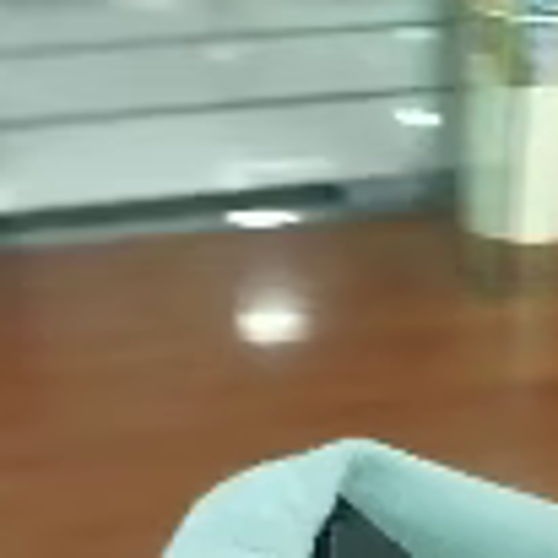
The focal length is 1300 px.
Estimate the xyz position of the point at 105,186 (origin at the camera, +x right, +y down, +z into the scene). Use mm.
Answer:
(-351, -187, 2673)

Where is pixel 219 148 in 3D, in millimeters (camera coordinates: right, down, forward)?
(-121, -265, 2683)

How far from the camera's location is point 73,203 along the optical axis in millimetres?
2671

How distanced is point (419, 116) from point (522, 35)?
0.32 meters

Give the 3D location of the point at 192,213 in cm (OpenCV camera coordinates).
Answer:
(-17.8, -13.4, 270.7)

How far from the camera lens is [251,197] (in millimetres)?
2728

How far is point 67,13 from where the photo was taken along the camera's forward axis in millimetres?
2510

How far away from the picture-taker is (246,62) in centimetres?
261.0

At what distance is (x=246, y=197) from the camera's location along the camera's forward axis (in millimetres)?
2727

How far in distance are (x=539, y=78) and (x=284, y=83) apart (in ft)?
1.66

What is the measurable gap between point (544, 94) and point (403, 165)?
14.64 inches

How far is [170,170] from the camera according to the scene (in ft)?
8.82

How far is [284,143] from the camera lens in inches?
106.20

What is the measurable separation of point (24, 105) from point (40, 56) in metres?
0.10

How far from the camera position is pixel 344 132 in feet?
8.86

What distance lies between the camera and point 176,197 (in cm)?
270.3
